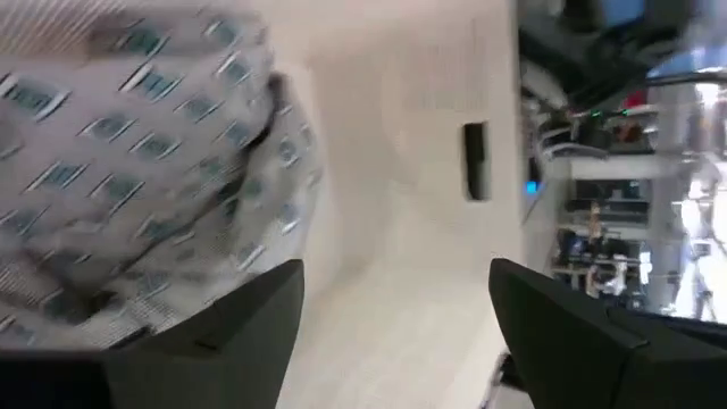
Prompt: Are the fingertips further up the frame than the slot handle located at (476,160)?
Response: no

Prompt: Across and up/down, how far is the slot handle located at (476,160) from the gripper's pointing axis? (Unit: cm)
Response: right by 9.8cm, down by 2.5cm

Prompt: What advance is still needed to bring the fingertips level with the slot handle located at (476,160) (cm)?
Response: 26.4cm

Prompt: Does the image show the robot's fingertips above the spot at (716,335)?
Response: yes

